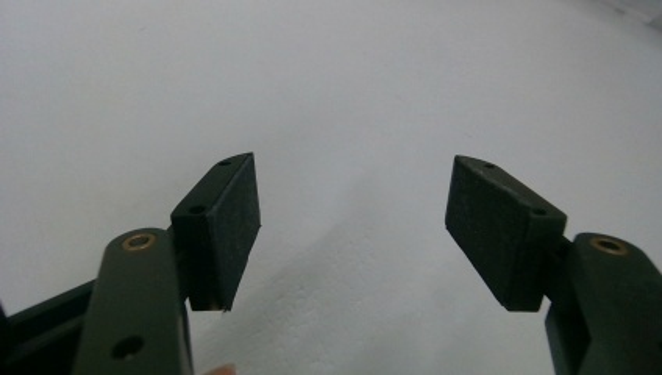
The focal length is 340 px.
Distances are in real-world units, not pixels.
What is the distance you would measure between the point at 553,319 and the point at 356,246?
84 mm

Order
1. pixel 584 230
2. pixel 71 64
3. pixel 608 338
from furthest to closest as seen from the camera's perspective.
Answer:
1. pixel 71 64
2. pixel 584 230
3. pixel 608 338

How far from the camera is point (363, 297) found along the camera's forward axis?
0.134 meters

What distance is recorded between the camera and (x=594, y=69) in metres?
0.239

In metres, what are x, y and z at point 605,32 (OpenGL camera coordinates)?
(0.222, 0.125, -0.270)

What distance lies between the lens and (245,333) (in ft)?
0.407

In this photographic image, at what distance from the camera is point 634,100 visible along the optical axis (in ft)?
0.731

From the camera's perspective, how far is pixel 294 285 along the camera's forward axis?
135 millimetres

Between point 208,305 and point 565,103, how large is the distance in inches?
9.44

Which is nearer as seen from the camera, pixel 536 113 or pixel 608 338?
pixel 608 338

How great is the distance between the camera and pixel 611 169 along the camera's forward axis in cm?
18.6

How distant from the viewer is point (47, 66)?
0.192 m

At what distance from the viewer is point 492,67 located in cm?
22.9

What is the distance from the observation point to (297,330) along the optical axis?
0.126 m

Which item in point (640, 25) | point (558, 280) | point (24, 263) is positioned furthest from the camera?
point (640, 25)

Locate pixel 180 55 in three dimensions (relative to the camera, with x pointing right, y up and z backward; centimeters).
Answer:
(-9.2, 8.1, -20.7)

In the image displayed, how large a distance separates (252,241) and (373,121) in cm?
11.6

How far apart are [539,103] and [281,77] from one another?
16.2 cm

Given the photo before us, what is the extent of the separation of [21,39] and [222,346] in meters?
0.223

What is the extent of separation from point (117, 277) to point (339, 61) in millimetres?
190

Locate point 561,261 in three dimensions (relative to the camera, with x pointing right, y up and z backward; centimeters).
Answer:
(5.0, -1.6, -7.2)

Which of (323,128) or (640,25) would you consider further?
(640,25)

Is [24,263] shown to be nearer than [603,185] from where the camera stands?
Yes
